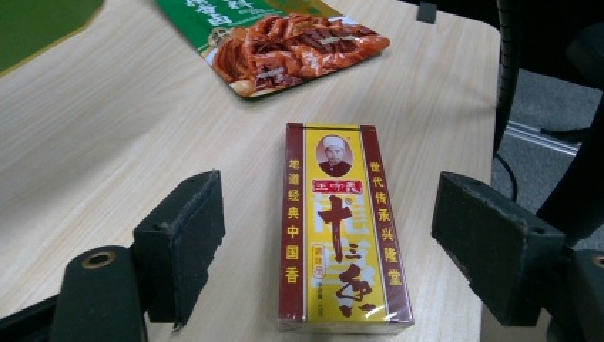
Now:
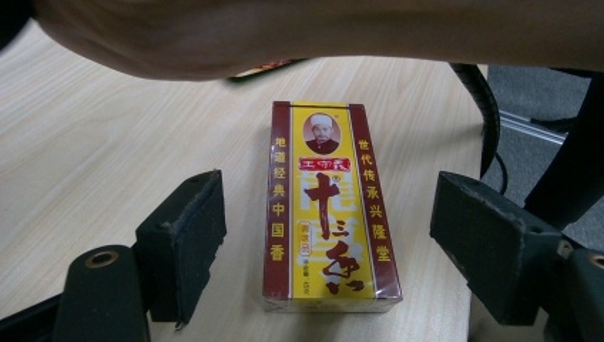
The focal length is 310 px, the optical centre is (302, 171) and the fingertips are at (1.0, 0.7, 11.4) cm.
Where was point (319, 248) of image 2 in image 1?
[333, 271]
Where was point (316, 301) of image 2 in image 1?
[330, 323]
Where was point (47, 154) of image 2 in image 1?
[71, 171]
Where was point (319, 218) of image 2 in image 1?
[332, 241]
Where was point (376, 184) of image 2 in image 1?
[388, 207]
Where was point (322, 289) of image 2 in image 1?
[336, 312]
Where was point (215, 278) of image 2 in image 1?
[231, 298]
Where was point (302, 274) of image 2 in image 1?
[316, 297]
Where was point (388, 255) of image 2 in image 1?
[399, 279]
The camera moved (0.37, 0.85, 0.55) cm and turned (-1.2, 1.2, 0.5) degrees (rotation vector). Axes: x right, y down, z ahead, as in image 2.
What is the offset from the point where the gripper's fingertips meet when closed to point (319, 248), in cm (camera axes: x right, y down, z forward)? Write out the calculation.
Match in image 1: (333, 271)
Lens distortion: small
Corrected for the turn = (333, 271) rotated by (1.2, -1.2, -0.5) degrees = (327, 263)
Parallax in y = 263 − 248 = 15 px
Pixels from centre = 263 − 171 = 92 px
Depth = (focal length × move down − pixels from centre × move ahead) / parallax = (310 × 0.85 − 92 × 0.55) / 15 = (263.5 − 50.6) / 15 = 212.9 / 15 = 14.2 cm
Right of the camera = (x − centre x) × depth / focal length = (319 − 302) × 14.2 / 310 = 0.8 cm
Down from the camera = (y − centre y) × depth / focal length = (248 − 171) × 14.2 / 310 = 3.5 cm
Offset = (right, down, depth) − fingertips = (0.8, 3.5, 14.2) − (1.0, 0.7, 11.4) = (-0.2, 2.8, 2.8) cm
Would the fingertips close on that exact spot? no
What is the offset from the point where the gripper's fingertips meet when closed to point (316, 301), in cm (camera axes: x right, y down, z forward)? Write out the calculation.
Match in image 1: (330, 323)
Lens distortion: small
Corrected for the turn = (330, 323) rotated by (1.2, -1.2, -0.5) degrees = (325, 315)
Parallax in y = 315 − 301 = 14 px
Pixels from centre = 315 − 171 = 144 px
Depth = (focal length × move down − pixels from centre × move ahead) / parallax = (310 × 0.85 − 144 × 0.55) / 14 = (263.5 − 79.2) / 14 = 184.3 / 14 = 13.2 cm
Right of the camera = (x − centre x) × depth / focal length = (316 − 302) × 13.2 / 310 = 0.6 cm
Down from the camera = (y − centre y) × depth / focal length = (301 − 171) × 13.2 / 310 = 5.5 cm
Offset = (right, down, depth) − fingertips = (0.6, 5.5, 13.2) − (1.0, 0.7, 11.4) = (-0.4, 4.8, 1.8) cm
Would the fingertips close on that exact spot? no
